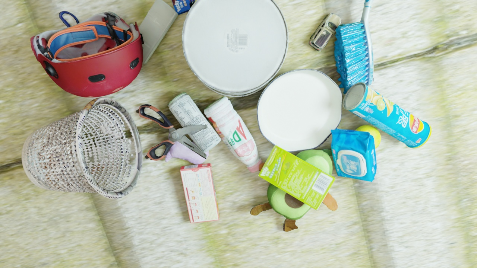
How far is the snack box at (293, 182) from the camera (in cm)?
78.9
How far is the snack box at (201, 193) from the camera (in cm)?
87.3
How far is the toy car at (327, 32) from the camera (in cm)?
79.6
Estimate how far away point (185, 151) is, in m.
0.836
